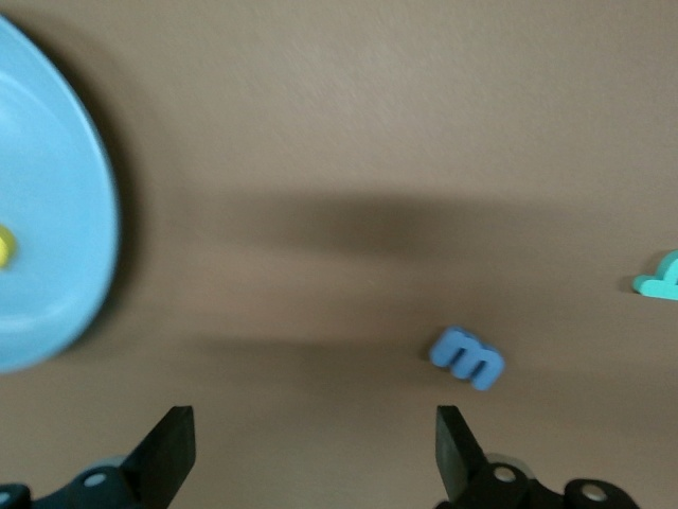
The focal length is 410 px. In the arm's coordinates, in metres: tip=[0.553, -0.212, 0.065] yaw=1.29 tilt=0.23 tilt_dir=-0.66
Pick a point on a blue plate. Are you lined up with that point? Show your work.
Blue plate: pixel (57, 188)
Spot straight below the gripper: (334, 332)
Offset right in the picture ≈ -0.145 m
Offset up in the picture ≈ 0.082 m
Picture right, in the arm's axes = (cos(yaw), sin(yaw)) = (cos(1.29), sin(1.29)) = (0.277, 0.961)
Picture up, in the arm's axes = (-sin(yaw), cos(yaw)) = (-0.961, 0.277)
Move = offset right * picture right + offset up * picture up = -0.145 * (0.277, 0.961) + 0.082 * (-0.961, 0.277) = (-0.119, -0.117) m
New position = tip + move = (0.553, -0.212) + (-0.119, -0.117) = (0.434, -0.329) m
Length of the move = sqrt((-0.119)^2 + (-0.117)^2) = 0.167 m
Lined up (within 0.02 m)? 0.167 >= 0.02, so no
